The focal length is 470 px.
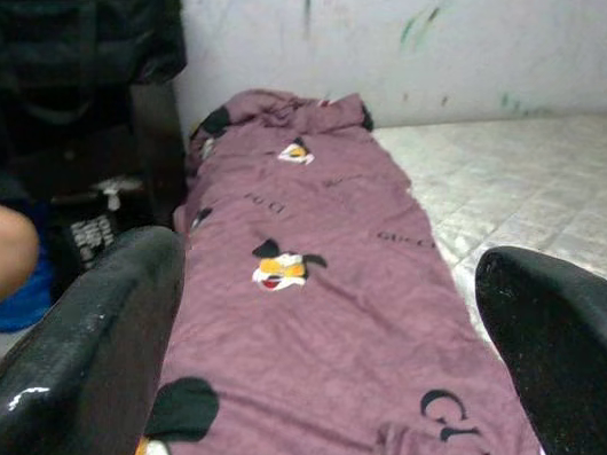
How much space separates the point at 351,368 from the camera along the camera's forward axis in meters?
0.53

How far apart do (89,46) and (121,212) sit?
384 mm

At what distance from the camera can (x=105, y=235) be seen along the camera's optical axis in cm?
110.8

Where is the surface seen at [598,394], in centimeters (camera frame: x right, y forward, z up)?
(4.1, 6.4, -2.3)

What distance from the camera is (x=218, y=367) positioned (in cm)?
54.5

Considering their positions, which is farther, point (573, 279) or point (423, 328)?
point (423, 328)

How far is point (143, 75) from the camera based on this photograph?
930mm

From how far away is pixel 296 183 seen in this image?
96.5 centimetres

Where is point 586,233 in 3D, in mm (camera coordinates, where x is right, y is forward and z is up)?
(480, 788, -10)

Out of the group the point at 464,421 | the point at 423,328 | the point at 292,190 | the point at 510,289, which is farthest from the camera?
the point at 292,190

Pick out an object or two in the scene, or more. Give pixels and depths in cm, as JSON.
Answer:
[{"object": "blanket", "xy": [313, 300], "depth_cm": 64.4}]

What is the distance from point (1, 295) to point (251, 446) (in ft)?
1.76

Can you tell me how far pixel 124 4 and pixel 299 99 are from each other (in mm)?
560

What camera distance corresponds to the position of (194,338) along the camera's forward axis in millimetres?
597

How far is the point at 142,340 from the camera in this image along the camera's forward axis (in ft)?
0.25

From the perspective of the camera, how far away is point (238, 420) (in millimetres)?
476

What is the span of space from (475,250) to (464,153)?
45.1 centimetres

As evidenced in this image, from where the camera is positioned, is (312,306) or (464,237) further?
(464,237)
